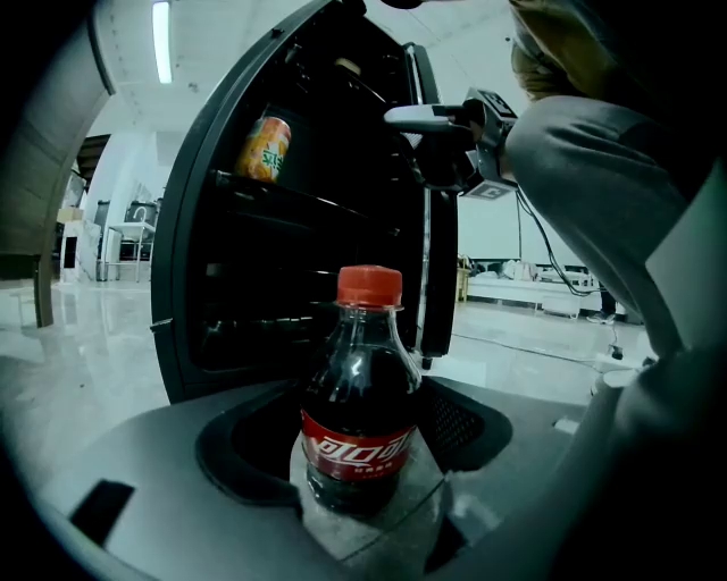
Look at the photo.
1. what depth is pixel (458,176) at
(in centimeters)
17.7
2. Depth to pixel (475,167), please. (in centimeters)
14.9
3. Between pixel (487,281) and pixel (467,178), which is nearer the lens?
pixel (467,178)
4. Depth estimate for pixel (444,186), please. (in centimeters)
19.5
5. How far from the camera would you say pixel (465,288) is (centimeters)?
223.6
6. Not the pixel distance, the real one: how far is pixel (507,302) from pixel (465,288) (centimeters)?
60.1
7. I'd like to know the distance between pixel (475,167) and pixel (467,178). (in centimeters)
2.2
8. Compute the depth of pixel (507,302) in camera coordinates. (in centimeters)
180.5
